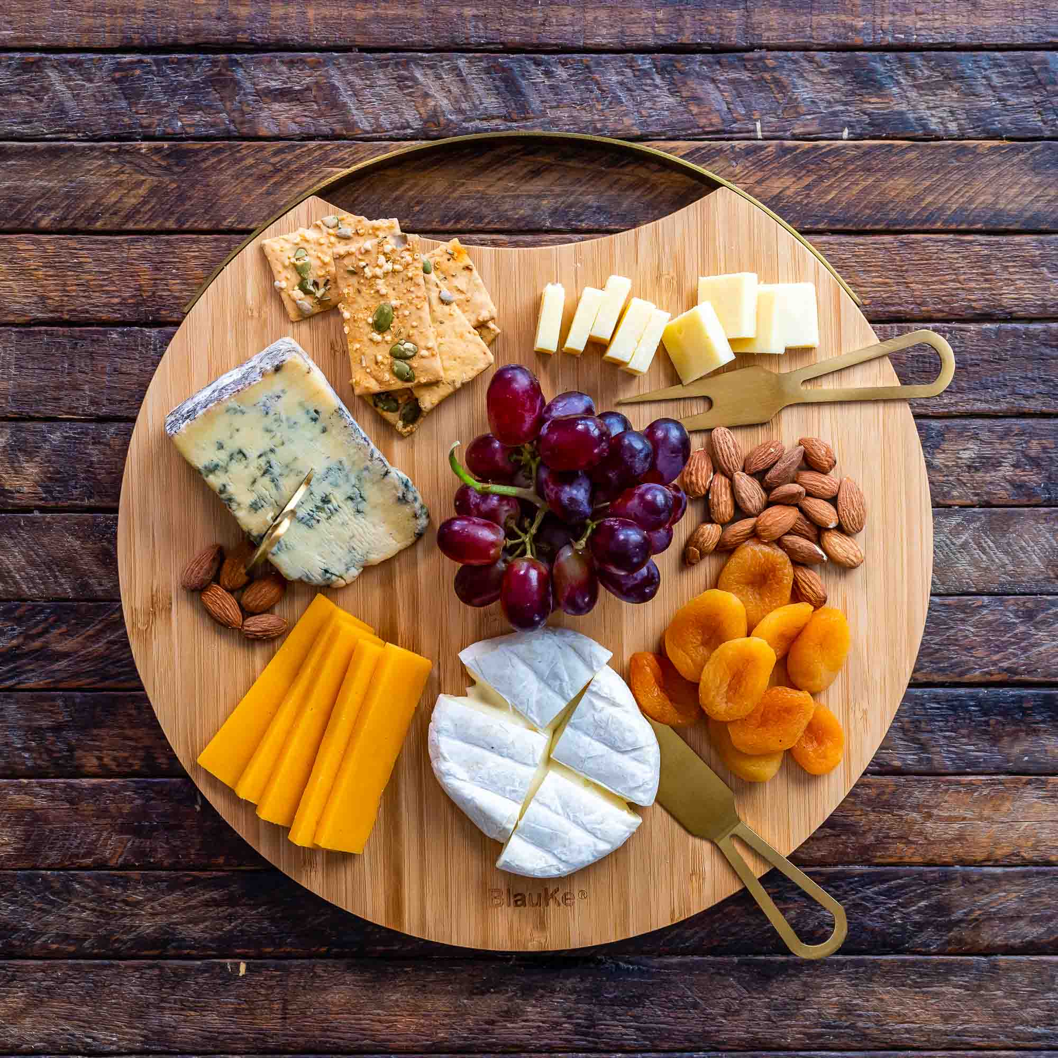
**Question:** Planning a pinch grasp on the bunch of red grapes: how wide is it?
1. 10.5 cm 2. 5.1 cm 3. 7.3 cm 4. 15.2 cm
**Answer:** 1

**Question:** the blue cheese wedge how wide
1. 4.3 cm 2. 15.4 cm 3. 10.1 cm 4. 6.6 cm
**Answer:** 4

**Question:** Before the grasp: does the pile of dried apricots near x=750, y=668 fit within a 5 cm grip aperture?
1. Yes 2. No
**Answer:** 2

